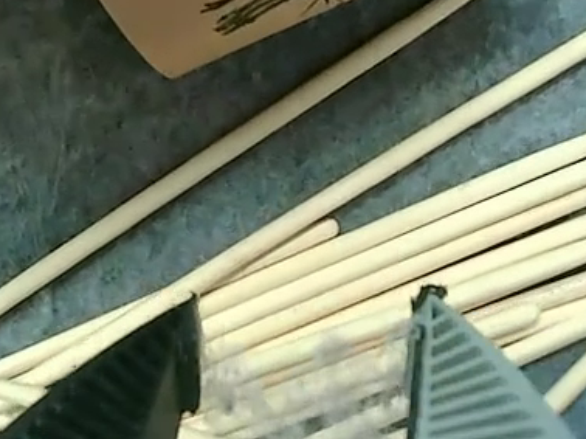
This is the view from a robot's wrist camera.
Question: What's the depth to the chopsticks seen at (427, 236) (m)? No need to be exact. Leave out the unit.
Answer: 0.17

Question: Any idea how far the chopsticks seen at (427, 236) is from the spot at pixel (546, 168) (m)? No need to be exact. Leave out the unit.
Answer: 0.03

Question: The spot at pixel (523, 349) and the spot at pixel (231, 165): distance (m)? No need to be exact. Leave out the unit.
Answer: 0.08

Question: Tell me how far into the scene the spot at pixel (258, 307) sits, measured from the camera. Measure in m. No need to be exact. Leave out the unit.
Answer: 0.17

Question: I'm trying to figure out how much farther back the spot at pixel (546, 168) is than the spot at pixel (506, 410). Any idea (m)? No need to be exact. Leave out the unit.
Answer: 0.07

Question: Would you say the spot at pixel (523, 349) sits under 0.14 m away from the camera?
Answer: No

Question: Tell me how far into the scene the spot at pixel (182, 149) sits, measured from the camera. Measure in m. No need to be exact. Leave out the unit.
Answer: 0.17

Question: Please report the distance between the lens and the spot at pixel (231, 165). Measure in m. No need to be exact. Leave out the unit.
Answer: 0.18

